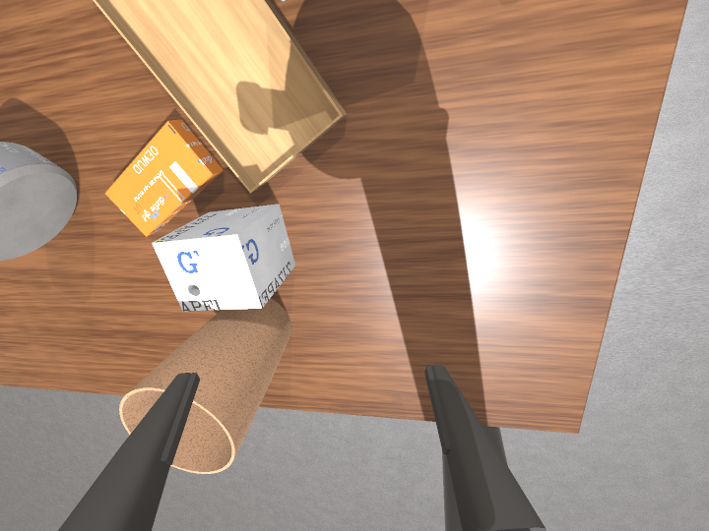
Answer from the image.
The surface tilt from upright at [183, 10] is 90 degrees.
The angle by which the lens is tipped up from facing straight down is 29 degrees.
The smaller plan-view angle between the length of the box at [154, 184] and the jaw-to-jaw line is 37 degrees.
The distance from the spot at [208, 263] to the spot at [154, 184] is 0.089 m.
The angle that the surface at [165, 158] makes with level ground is 0 degrees.
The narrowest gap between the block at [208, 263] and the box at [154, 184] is 0.015 m.
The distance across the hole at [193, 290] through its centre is 0.009 m.
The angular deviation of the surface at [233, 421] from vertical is 2 degrees.
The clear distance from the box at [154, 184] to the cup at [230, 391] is 0.083 m.
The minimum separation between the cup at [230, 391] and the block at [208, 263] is 0.019 m.
